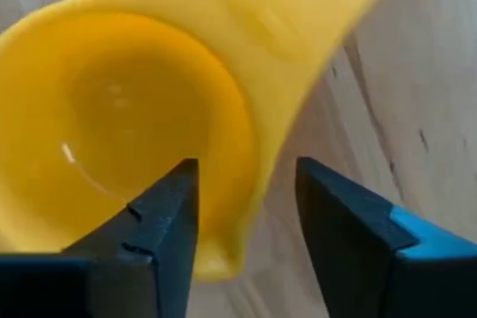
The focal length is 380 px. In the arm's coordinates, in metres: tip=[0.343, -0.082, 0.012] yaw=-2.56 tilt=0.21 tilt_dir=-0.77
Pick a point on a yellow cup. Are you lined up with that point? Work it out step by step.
Yellow cup: at (152, 73)
Where the gripper would land: (252, 172)
Offset right in the image ≈ -0.030 m
Offset up in the image ≈ 0.028 m
Image right, in the arm's axes = (cos(yaw), sin(yaw)) = (cos(-2.56), sin(-2.56)) = (-0.836, -0.549)
Image up, in the arm's axes = (-sin(yaw), cos(yaw)) = (0.549, -0.836)
Move = offset right * image right + offset up * image up = -0.030 * (-0.836, -0.549) + 0.028 * (0.549, -0.836) = (0.040, -0.007) m
Goal = tip + move = (0.343, -0.082) + (0.040, -0.007) = (0.383, -0.089) m
Length of the move = sqrt(0.040^2 + (-0.007)^2) = 0.041 m
Lined up (within 0.02 m)? 0.041 >= 0.02, so no
